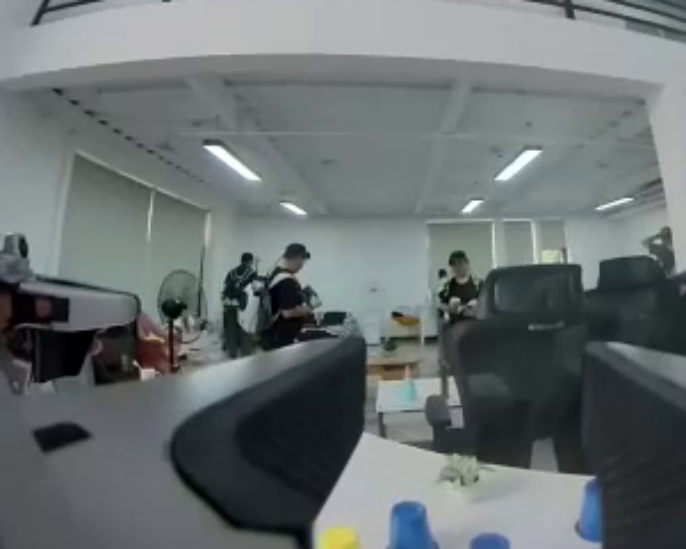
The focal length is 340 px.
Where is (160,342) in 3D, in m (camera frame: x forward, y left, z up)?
(4.496, 2.283, -0.905)

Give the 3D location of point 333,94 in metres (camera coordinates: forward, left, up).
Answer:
(2.665, 0.146, 1.471)

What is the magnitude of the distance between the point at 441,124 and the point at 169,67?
2.35 metres

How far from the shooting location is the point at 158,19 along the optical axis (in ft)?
6.04

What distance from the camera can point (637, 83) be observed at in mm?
1443

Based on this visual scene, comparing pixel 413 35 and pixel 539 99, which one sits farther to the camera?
pixel 539 99

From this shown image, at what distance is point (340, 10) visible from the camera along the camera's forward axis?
1674mm

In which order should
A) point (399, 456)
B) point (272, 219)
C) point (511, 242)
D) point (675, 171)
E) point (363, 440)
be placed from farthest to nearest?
point (272, 219)
point (511, 242)
point (675, 171)
point (363, 440)
point (399, 456)

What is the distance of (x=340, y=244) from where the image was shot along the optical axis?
6.33 m

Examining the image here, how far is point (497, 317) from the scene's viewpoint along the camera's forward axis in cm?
87.7

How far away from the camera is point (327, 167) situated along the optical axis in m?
4.62

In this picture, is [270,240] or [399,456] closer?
[399,456]

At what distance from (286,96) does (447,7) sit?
1.62 meters

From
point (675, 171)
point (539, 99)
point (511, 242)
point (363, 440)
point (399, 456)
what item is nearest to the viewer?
point (399, 456)

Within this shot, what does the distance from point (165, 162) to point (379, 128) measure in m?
3.35

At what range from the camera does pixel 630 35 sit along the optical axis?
4.534 ft

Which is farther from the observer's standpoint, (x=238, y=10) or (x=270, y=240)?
(x=270, y=240)

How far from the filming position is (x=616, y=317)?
2.639 feet

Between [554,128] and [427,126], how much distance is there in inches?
54.32

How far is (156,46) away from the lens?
1.86 m

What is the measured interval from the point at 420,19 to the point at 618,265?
178.9cm

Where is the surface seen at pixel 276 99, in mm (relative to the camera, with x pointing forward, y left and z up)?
(2812, 647, 1464)

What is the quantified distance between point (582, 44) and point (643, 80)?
52.6cm
